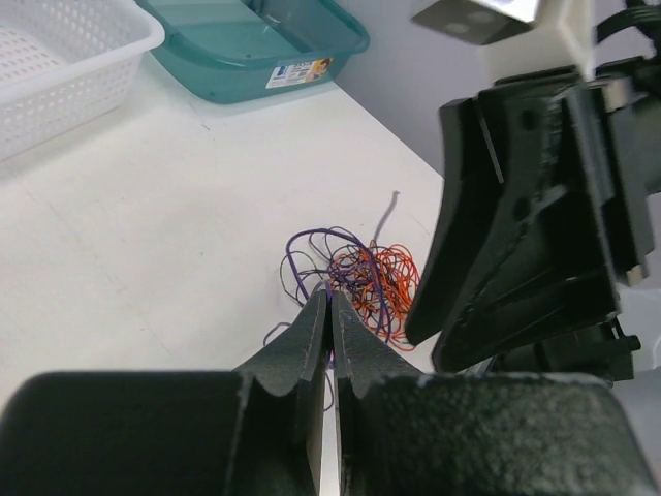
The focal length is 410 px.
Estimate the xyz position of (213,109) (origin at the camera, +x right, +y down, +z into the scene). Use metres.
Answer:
(-0.164, -0.200, 0.554)

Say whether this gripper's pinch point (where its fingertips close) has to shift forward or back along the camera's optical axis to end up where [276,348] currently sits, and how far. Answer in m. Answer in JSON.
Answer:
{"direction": "back", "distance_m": 0.058}

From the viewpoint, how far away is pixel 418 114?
725 mm

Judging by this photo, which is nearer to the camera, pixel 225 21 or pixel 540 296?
pixel 540 296

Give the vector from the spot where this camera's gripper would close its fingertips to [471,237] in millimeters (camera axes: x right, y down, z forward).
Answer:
(70, -26, 50)

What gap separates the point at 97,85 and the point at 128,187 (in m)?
0.103

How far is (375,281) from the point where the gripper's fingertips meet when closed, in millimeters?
308

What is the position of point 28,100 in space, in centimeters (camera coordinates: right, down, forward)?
(-25.5, -12.9, 33.6)

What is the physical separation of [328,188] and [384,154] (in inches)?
6.04

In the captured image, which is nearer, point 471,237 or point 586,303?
point 586,303

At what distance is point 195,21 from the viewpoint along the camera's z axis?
2.178 ft

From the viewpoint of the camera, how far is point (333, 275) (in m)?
0.460

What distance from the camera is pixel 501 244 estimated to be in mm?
163

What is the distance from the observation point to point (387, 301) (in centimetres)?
45.4

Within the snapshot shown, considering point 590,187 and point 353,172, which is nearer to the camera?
point 590,187

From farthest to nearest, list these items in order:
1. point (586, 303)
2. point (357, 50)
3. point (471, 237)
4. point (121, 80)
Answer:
point (357, 50)
point (121, 80)
point (471, 237)
point (586, 303)

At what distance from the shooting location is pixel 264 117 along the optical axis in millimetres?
588

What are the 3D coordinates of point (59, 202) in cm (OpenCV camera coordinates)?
(-26.6, -5.1, 39.0)

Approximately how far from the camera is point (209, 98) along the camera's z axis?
55.0cm

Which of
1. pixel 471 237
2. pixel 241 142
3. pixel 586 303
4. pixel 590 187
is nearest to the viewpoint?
pixel 590 187

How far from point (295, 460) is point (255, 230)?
414mm

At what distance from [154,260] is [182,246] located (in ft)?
0.106

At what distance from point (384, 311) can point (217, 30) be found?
1.831ft

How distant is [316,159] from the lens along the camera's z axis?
1.898 ft

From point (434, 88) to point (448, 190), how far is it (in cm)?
56.5

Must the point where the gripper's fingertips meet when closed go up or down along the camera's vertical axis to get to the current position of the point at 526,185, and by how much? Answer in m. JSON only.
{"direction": "up", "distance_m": 0.043}

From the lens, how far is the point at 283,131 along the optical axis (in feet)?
1.921
